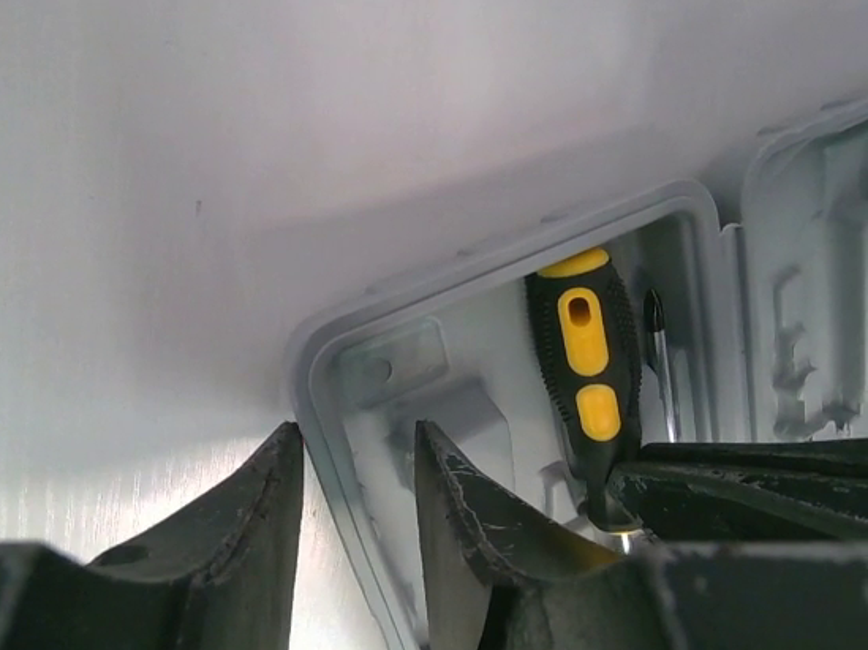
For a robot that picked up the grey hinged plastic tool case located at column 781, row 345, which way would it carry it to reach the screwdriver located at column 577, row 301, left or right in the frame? left
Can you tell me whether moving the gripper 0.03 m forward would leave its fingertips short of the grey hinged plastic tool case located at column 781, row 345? yes
